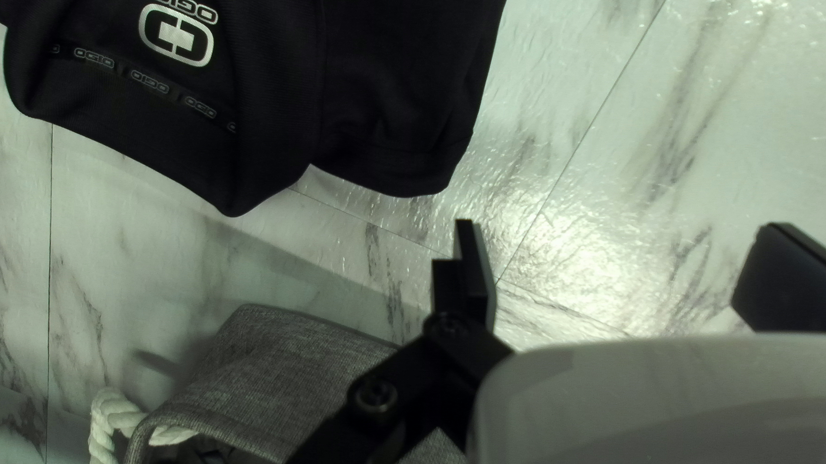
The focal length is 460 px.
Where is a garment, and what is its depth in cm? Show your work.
Position in the image: (236, 90)
Edges: (18, 108), (478, 108)
Span in pixels = 478 − 18 = 460 px
True span ≈ 25.4 cm
Depth = focal length × true span ÷ span in pixels = 460 × 25.4 ÷ 460 = 25.4 cm
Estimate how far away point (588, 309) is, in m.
0.305
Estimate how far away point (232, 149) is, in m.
0.269
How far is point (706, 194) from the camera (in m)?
0.262
